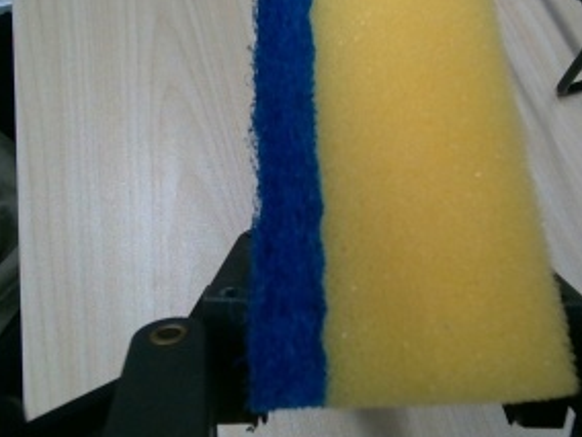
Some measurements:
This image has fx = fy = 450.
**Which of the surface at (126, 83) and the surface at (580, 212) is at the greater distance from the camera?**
The surface at (126, 83)

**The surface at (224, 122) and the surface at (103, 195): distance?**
Around 57mm

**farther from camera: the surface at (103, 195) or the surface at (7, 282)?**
The surface at (7, 282)

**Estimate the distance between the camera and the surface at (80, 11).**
Around 220mm

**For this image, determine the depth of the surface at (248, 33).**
Around 203mm

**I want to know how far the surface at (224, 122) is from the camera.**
Around 189mm

